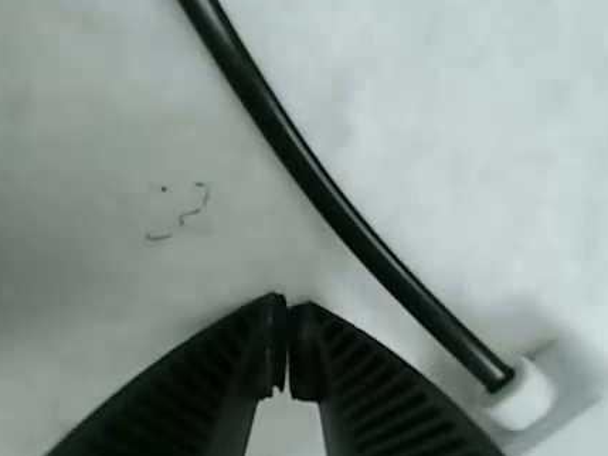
Prompt: Distance between point (581, 207) and point (21, 245) please
In inches, please. Roughly is fine.
Response: roughly 4 in

Prompt: Give me the depth of point (304, 91). In inches, please. Roughly is fine.
Response: roughly 4 in

Prompt: Is point (461, 200) less than 7.8 in away from where the picture was taken? Yes or no?
Response: yes

Prompt: How far back from the lens is point (581, 207) in inches? Roughly is fine.
Response: roughly 4 in

Prompt: how far away is point (414, 296) from the camera in this shot
In inches, please. Roughly is fine.
Response: roughly 5 in

Prompt: Point (21, 245) is how far from the camera in inches? Roughly is fine.
Response: roughly 5 in

